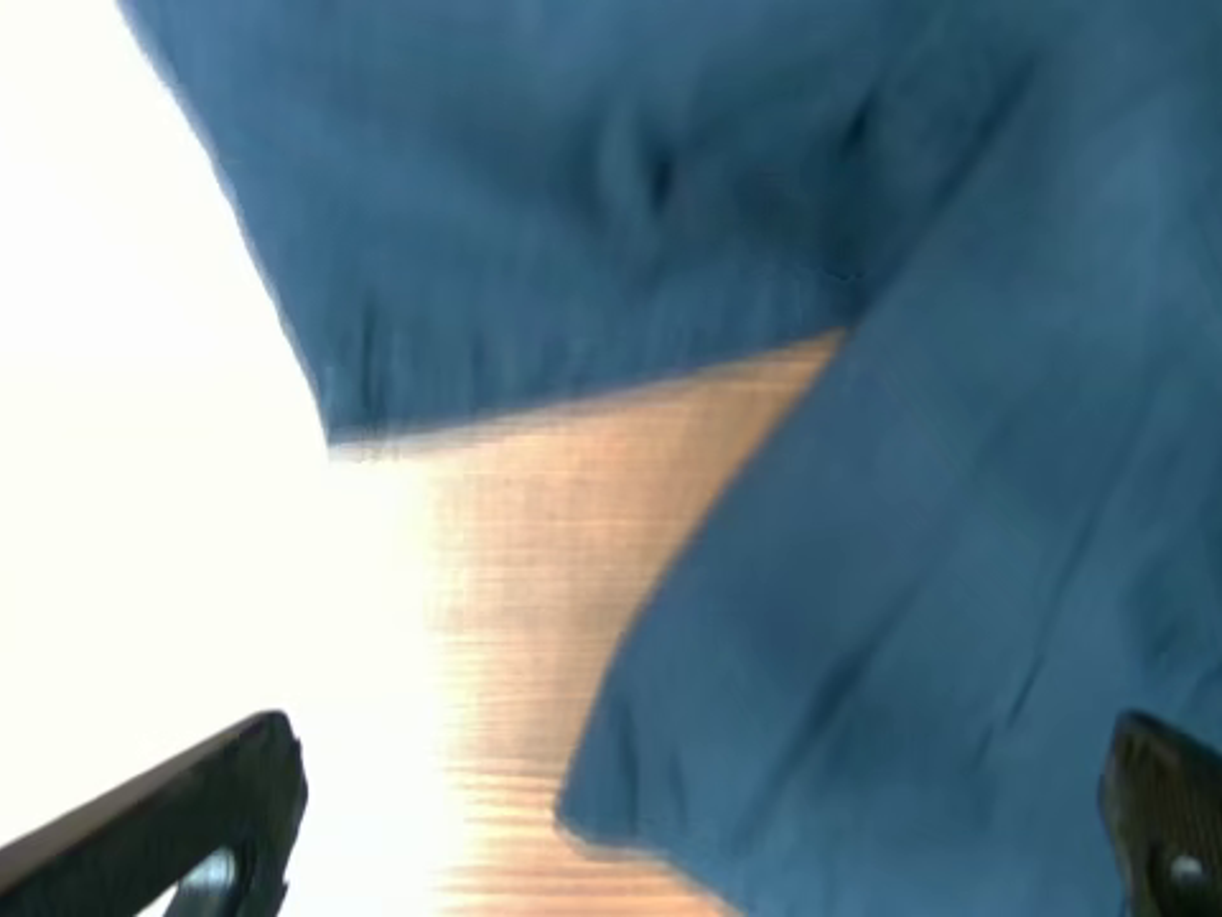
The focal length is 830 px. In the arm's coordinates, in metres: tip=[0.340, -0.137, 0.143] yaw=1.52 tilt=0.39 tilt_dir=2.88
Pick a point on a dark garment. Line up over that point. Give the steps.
Dark garment: at (1134, 480)
Where the gripper would land: (662, 532)
Gap right in the picture ≈ 0.148 m
Gap up in the picture ≈ 0.016 m
Picture right, in the arm's axes = (cos(yaw), sin(yaw)) = (cos(1.52), sin(1.52)) = (0.051, 0.999)
Picture up, in the arm's axes = (-sin(yaw), cos(yaw)) = (-0.999, 0.051)
Move = gap right × picture right + gap up × picture up = 0.148 × (0.051, 0.999) + 0.016 × (-0.999, 0.051) = (-0.008, 0.149) m
New position = tip + move = (0.340, -0.137) + (-0.008, 0.149) = (0.332, 0.012) m
Distance to move = √((-0.008)² + 0.149²) = 0.149 m
Lined up to begin with (within 0.02 m)? 0.149 ≥ 0.02, so no
